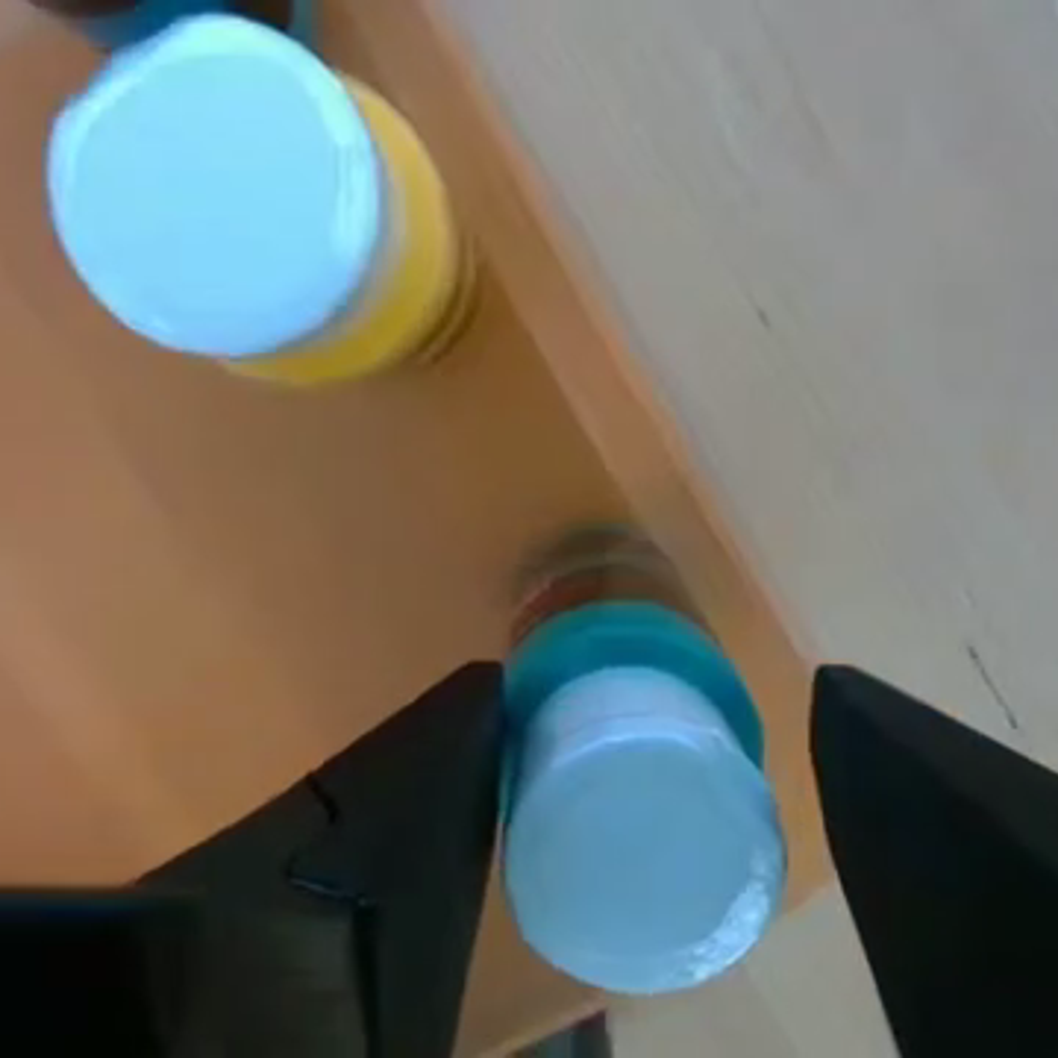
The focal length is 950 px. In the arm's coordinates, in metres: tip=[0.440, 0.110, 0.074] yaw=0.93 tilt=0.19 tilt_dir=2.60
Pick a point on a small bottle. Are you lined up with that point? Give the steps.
Small bottle: pixel (648, 850)
Going straight down, the gripper lands at: (655, 704)
Offset right in the picture ≈ -0.002 m
Offset up in the picture ≈ -0.006 m
Picture right, in the arm's axes = (cos(yaw), sin(yaw)) = (cos(0.93), sin(0.93)) = (0.598, 0.802)
Picture up, in the arm's axes = (-sin(yaw), cos(yaw)) = (-0.802, 0.598)
Move = offset right × picture right + offset up × picture up = -0.002 × (0.598, 0.802) + (-0.006) × (-0.802, 0.598) = (0.004, -0.005) m
Goal = tip + move = (0.440, 0.110) + (0.004, -0.005) = (0.444, 0.105) m
Distance to move = √(0.004² + (-0.005)²) = 0.006 m
Lined up (within 0.02 m)? 0.006 < 0.02, so yes
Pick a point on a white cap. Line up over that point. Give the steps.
White cap: pixel (216, 163)
Going straight down, the gripper lands at: (655, 704)
Offset right in the picture ≈ -0.036 m
Offset up in the picture ≈ 0.054 m
Picture right, in the arm's axes = (cos(yaw), sin(yaw)) = (cos(0.93), sin(0.93)) = (0.598, 0.802)
Picture up, in the arm's axes = (-sin(yaw), cos(yaw)) = (-0.802, 0.598)
Move = offset right × picture right + offset up × picture up = -0.036 × (0.598, 0.802) + 0.054 × (-0.802, 0.598) = (-0.065, 0.003) m
Goal = tip + move = (0.440, 0.110) + (-0.065, 0.003) = (0.375, 0.113) m
Distance to move = √((-0.065)² + 0.003²) = 0.065 m
Lined up already (within 0.02 m)? 0.065 ≥ 0.02, so no
